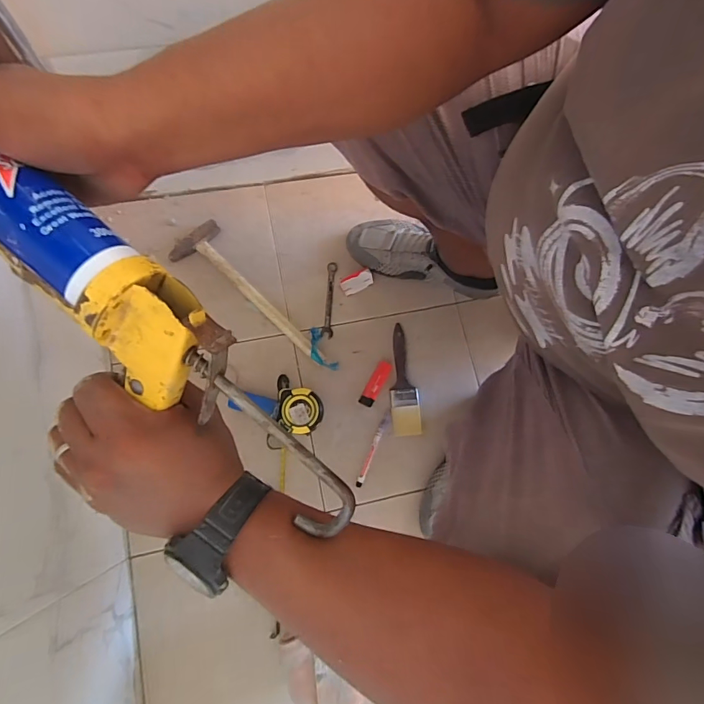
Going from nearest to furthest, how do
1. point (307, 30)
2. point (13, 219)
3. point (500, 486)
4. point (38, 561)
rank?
point (13, 219), point (307, 30), point (500, 486), point (38, 561)

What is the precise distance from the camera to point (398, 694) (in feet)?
0.722

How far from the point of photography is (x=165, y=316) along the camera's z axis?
0.732ft

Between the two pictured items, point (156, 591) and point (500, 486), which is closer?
point (500, 486)

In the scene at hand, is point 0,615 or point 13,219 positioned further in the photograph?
point 0,615

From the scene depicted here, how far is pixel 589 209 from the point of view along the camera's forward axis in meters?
0.262

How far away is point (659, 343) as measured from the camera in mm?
239

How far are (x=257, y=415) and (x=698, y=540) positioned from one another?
316mm

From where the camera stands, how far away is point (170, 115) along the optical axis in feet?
0.785

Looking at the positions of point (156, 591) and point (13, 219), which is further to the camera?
point (156, 591)

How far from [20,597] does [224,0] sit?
641 millimetres

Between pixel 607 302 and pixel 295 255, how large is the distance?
0.600 metres

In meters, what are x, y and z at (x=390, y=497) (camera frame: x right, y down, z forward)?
(0.062, 0.239, 0.717)

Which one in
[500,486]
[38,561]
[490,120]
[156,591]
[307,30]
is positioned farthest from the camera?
[156,591]

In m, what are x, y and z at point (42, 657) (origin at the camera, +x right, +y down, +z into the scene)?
(-0.305, 0.301, 0.423)

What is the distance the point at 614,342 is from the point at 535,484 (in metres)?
0.131

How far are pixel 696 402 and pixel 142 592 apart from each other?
718 mm

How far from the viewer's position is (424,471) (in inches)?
29.42

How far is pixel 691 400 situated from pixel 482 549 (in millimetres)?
173

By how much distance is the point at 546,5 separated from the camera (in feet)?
0.799

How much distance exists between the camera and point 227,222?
2.521ft

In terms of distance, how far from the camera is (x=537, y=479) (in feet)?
1.089

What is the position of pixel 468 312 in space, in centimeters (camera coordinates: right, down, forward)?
(21.1, -7.2, 79.0)
